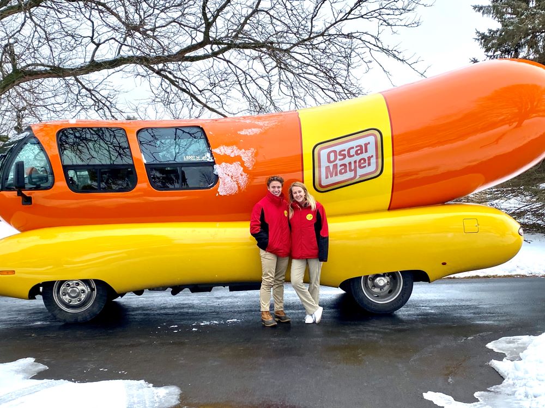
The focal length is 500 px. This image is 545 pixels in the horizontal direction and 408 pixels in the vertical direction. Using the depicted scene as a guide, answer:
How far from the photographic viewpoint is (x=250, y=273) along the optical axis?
19.2ft

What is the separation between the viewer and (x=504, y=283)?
331 inches

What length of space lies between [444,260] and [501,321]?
2.96 ft

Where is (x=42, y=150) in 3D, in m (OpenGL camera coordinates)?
(-2.68, 0.63, -5.87)

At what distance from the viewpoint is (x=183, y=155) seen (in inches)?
236

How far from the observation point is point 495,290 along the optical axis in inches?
301

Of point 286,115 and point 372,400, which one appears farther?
point 286,115

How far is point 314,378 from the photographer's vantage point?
4.02 m

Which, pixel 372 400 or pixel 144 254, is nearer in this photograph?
pixel 372 400

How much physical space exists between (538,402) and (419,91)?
3920 millimetres

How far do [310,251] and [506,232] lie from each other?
2.29m

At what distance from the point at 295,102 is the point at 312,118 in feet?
17.0

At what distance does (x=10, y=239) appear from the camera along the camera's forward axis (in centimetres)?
581

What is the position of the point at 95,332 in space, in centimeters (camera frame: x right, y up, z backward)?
(-197, -143, -561)

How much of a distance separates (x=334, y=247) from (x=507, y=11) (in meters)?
13.7

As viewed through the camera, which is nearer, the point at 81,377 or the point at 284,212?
the point at 81,377

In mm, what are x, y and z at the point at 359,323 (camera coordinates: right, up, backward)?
(990, -1360, -5703)

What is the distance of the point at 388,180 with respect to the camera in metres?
5.95

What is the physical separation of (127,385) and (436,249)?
3644 mm

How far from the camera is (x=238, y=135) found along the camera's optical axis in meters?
6.09

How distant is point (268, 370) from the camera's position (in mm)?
4254
